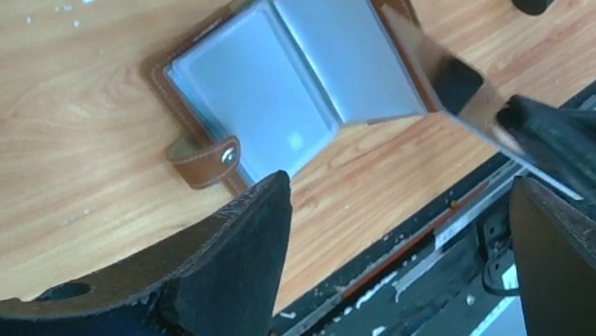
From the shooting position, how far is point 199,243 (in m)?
0.100

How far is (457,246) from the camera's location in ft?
1.542

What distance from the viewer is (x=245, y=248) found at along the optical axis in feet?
0.359

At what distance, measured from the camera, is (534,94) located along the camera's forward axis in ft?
1.624

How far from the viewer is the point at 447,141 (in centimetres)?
43.3

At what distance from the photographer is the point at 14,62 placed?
25.7 cm

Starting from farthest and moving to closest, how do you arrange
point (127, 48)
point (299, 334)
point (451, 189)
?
point (451, 189) → point (299, 334) → point (127, 48)

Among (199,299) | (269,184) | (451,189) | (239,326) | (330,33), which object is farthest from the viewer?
(451,189)

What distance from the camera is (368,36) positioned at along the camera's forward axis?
28.8 cm

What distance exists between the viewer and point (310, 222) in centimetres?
36.8

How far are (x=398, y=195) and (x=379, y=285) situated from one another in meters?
0.069

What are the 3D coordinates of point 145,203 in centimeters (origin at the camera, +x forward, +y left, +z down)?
(30.4, 7.5, 1.7)

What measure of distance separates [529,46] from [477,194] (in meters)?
0.144

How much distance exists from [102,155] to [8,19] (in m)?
0.071

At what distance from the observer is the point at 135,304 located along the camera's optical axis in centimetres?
7.2

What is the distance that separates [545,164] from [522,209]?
0.201ft

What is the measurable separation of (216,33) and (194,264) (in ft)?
0.716

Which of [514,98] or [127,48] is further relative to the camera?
[127,48]

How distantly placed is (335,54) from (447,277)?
0.802 feet

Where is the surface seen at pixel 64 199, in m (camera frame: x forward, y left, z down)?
(0.281, 0.105, 0.014)

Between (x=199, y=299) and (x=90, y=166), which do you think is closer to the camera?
(x=199, y=299)

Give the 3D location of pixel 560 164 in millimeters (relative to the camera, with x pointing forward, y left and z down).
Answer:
(176, -89, -1)
